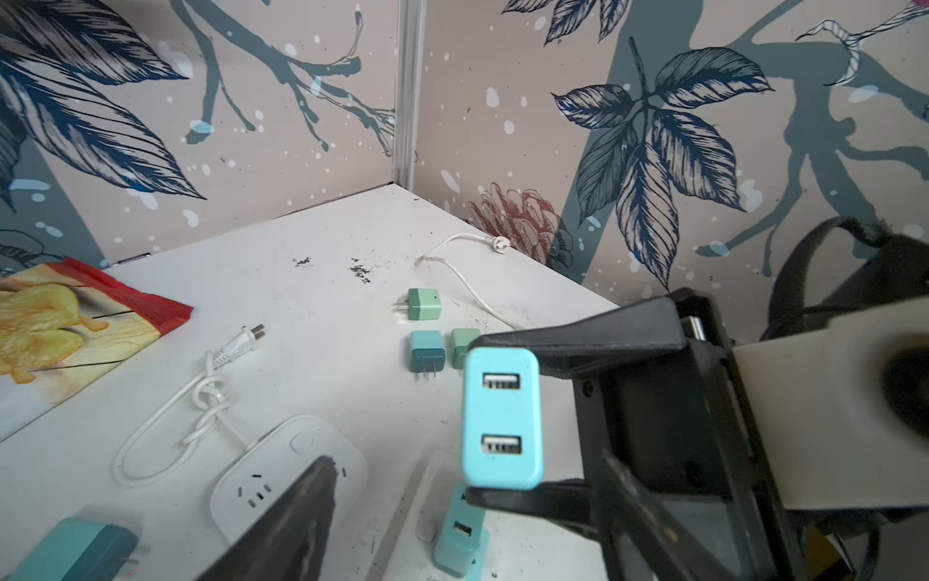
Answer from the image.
What's the move from fingertips to the teal charger @ (458, 540), per gripper axis? Tell me briefly. 0.0 inches to the left, 6.1 inches down and 2.4 inches forward in the gripper frame.
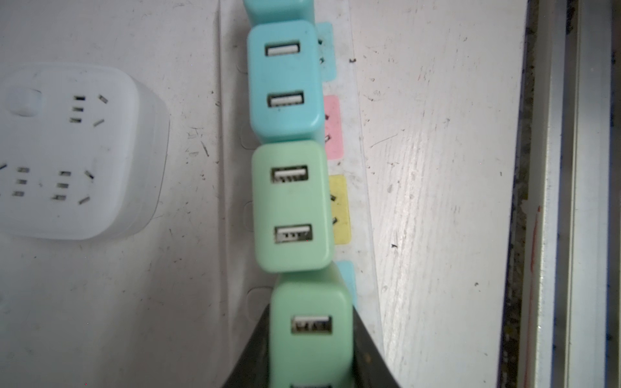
What's the move from fingertips to the dislodged neighbour plug @ (290, 205), per gripper axis? Tell me briefly. 0.2 inches to the left, 2.0 inches up and 0.0 inches back in the gripper frame.
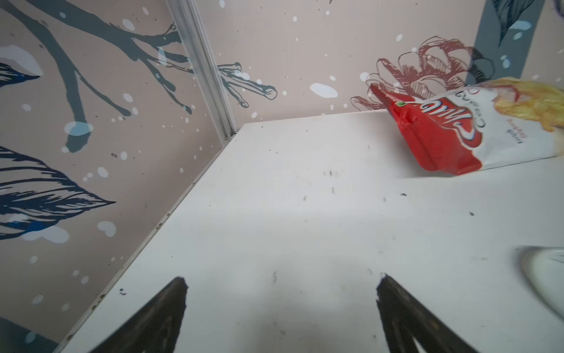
What's the move from fingertips to the chips bag @ (457, 134), per gripper axis? Tell me briefly. 8.3 inches to the right, 0.8 inches up and 6.4 inches forward in the gripper frame.
